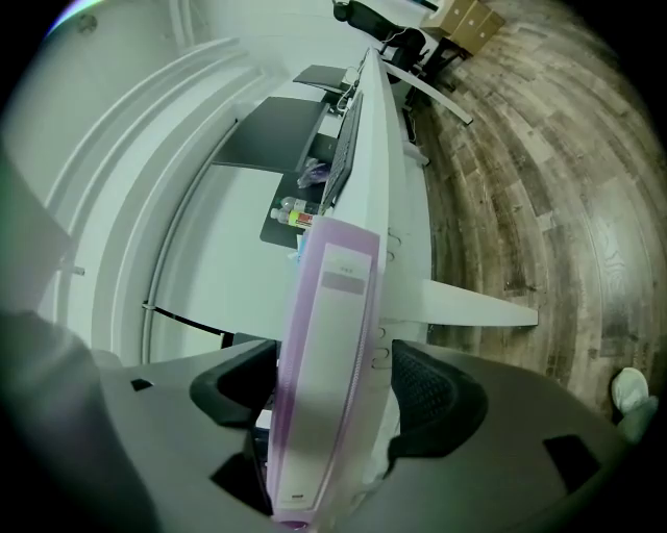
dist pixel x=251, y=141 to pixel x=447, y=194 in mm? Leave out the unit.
1112

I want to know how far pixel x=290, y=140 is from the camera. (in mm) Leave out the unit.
466

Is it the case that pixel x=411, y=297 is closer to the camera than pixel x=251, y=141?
yep

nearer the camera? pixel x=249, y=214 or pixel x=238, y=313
pixel x=238, y=313

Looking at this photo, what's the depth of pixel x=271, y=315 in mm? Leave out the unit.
853

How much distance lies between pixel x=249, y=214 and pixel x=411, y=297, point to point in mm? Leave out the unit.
1072

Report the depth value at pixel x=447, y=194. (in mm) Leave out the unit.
841

